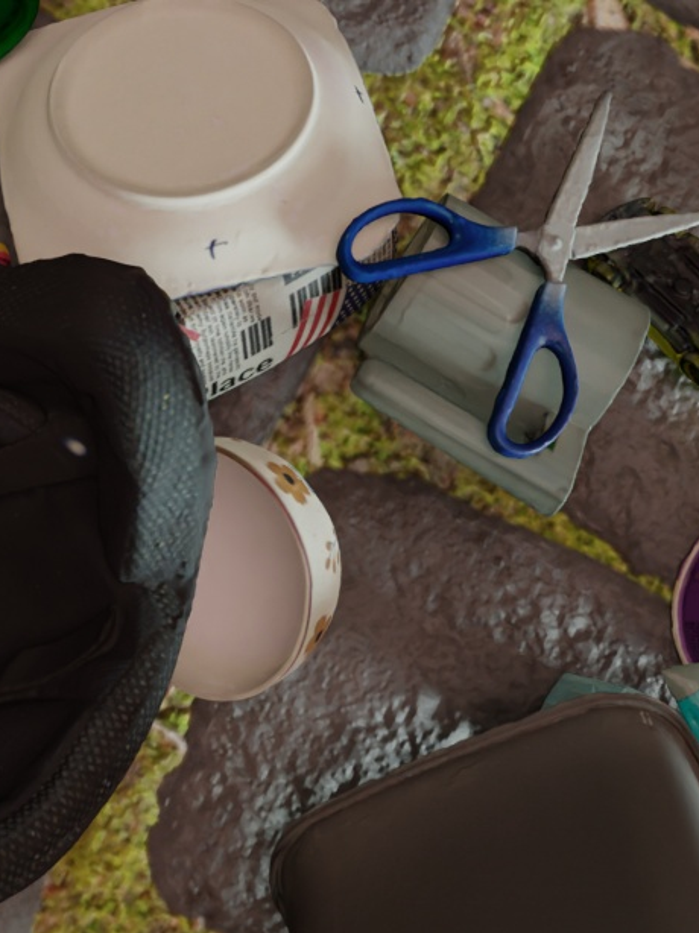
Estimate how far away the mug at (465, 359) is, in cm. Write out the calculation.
Edges: (387, 286), (607, 410)
True size ≈ 11.0 cm
Size in the image = √((607 - 387)² + (410 - 286)²) = 253 px
Focal length ≈ 1390 px
Distance = focal length × true size / size in the image = 1390 × 11.0 / 253 = 60.4 cm
